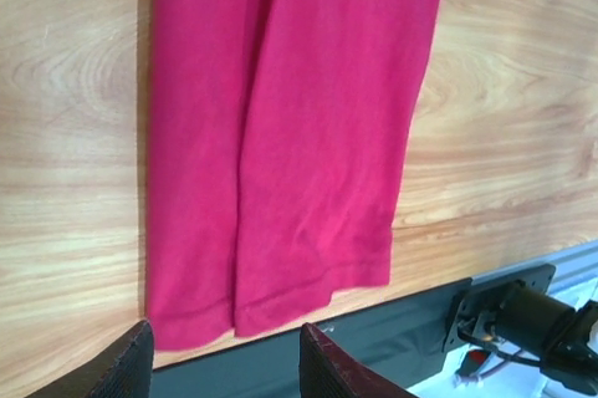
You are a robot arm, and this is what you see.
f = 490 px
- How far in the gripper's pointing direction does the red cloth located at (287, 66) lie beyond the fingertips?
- About 6.3 in
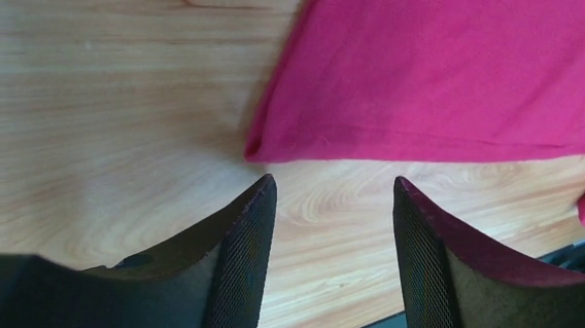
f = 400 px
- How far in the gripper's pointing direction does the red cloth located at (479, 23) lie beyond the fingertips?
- About 1.9 in
